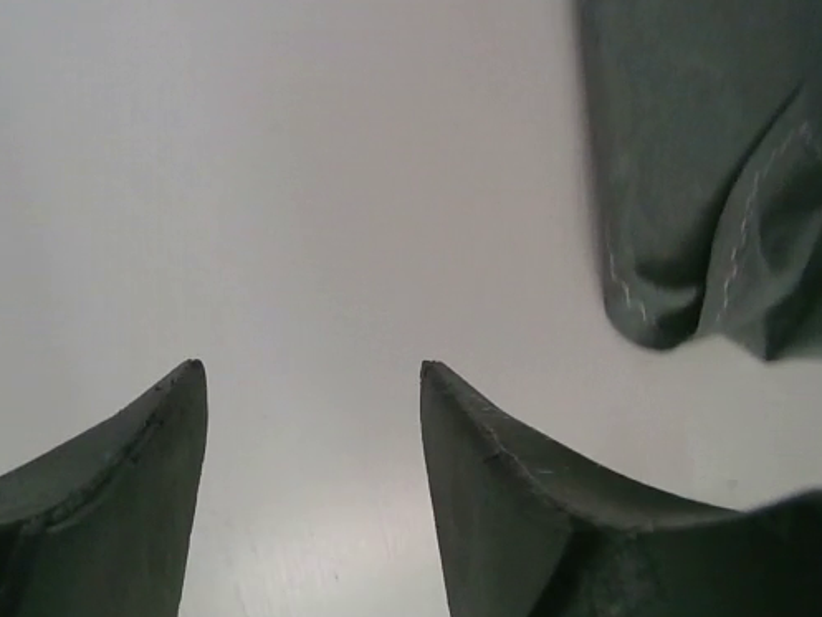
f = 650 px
how much further forward from the gripper tips to the grey cloth at x=715, y=37
Tell me briefly.
Something like 0.34 meters.

Looking down from my wrist, is the grey cloth at x=715, y=37 off to my left? Return a boolean.
false

